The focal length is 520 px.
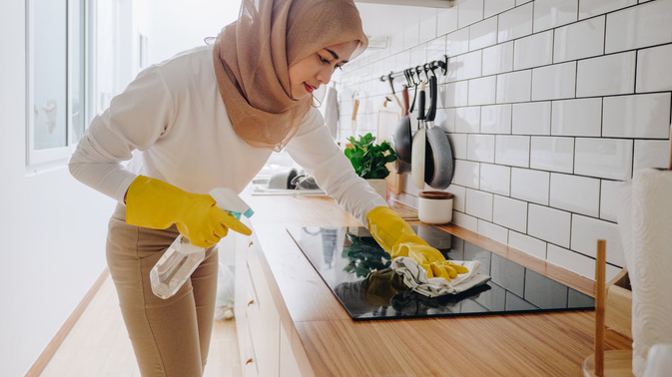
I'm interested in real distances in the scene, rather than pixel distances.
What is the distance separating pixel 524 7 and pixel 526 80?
7.4 inches

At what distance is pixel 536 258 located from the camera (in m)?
1.33

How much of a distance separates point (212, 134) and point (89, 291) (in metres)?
2.34

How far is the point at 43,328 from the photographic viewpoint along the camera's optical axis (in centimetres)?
222

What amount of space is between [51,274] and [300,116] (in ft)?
5.53

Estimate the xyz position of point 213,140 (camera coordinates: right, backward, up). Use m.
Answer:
(-0.28, -1.17, 0.11)

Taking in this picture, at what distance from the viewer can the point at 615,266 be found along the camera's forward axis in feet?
3.53

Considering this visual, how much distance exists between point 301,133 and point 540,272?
2.27ft

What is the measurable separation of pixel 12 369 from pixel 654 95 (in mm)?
2156

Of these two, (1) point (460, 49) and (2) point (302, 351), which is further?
(1) point (460, 49)

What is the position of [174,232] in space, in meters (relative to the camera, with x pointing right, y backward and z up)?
(-0.38, -1.21, -0.10)

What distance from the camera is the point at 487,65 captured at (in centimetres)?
156

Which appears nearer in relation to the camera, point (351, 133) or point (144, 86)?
point (144, 86)

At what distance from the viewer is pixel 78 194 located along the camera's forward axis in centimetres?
287

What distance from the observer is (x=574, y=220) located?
1.21 metres

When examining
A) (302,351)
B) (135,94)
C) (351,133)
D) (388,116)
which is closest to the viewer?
(302,351)

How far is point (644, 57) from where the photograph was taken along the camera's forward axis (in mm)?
1004

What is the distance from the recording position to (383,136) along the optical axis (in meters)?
2.44

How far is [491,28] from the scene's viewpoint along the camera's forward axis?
59.9 inches

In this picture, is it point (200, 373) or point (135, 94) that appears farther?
point (200, 373)

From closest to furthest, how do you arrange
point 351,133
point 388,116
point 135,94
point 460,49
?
1. point 135,94
2. point 460,49
3. point 388,116
4. point 351,133

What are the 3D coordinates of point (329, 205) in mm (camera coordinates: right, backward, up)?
(-29, -2121, -71)

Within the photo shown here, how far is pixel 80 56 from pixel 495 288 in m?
3.10
